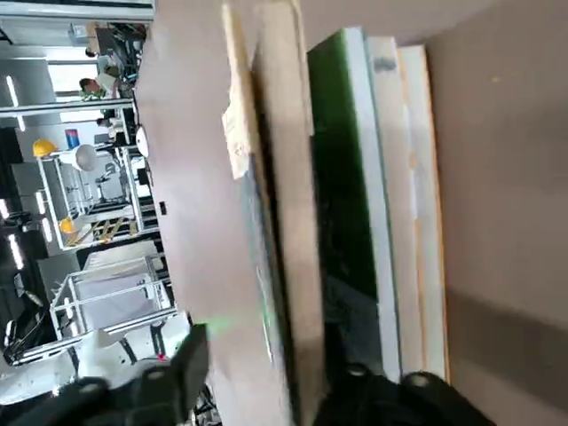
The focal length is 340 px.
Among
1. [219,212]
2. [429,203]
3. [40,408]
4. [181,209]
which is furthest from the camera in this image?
[181,209]

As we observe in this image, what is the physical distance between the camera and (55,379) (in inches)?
40.86

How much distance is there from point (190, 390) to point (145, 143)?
156.7 cm

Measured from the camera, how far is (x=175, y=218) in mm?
1159

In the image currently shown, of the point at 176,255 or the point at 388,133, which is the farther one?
the point at 176,255

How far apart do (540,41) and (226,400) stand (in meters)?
1.009

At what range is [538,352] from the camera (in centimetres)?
13.5

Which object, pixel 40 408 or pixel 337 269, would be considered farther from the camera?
pixel 337 269

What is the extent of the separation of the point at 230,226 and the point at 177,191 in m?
0.520

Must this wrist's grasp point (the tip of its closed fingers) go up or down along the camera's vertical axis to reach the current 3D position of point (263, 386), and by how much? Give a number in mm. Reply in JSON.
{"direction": "down", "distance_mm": 216}

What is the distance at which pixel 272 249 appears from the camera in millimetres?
111

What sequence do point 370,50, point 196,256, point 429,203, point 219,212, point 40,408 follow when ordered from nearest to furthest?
point 40,408, point 370,50, point 429,203, point 219,212, point 196,256

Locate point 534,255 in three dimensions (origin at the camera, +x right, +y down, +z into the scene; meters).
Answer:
(0.094, 0.015, 0.128)

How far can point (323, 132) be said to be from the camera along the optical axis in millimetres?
160

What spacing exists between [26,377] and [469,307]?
1291 millimetres

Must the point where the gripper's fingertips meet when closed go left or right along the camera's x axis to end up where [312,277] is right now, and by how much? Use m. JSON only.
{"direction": "right", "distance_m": 0.017}

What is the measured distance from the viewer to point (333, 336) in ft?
0.435

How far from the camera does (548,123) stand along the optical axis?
11.6 cm

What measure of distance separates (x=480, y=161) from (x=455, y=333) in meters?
0.086

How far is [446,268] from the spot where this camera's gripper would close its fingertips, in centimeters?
9.2

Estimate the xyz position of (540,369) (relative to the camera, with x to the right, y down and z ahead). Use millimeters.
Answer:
(101, 61, 135)

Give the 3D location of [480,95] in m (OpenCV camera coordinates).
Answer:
(0.077, -0.047, 0.134)

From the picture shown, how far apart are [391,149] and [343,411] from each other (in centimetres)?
10.4

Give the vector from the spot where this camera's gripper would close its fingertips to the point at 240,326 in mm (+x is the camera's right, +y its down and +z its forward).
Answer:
(-68, 140, 442)

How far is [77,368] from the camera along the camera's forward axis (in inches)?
44.39

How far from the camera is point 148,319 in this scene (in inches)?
76.64
